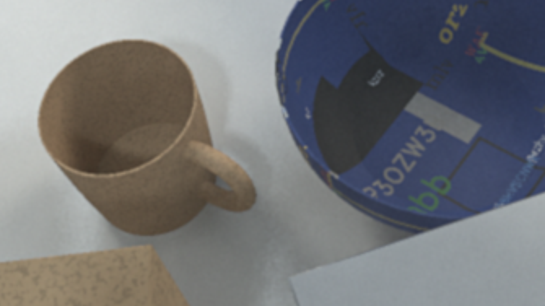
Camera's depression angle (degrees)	59
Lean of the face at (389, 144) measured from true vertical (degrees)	90
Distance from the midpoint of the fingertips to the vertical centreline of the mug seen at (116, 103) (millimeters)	181
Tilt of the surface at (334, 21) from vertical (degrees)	24
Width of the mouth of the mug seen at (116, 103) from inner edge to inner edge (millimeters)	76
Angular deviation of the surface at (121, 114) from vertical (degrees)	5
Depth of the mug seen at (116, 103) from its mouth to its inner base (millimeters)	71
